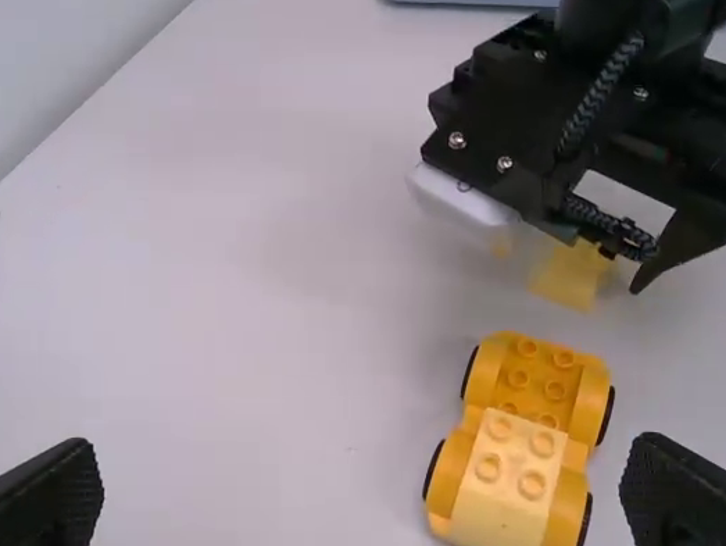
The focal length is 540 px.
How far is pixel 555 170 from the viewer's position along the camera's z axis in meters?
0.176

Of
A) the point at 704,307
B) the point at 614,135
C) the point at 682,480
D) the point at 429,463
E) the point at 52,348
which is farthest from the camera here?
the point at 52,348

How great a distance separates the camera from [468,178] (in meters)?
0.180

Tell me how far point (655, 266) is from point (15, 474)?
0.239 metres

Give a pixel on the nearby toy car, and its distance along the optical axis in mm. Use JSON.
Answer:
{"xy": [514, 464], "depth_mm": 198}

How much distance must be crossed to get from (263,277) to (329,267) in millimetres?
40

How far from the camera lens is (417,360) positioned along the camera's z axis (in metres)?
0.274

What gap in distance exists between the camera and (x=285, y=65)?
18.31 inches

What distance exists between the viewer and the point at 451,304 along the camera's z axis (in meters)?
0.291

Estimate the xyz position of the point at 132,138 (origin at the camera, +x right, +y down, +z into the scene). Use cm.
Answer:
(-18.6, -10.8, 43.3)

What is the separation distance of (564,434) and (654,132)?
0.115 metres

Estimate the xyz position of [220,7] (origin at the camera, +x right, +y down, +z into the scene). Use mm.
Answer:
(-149, -275, 557)

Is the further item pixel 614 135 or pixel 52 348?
pixel 52 348

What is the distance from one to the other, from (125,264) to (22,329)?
0.070 m

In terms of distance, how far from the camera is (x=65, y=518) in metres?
0.085

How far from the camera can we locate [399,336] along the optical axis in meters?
0.284

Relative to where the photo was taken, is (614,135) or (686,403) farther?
(686,403)

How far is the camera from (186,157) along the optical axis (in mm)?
406
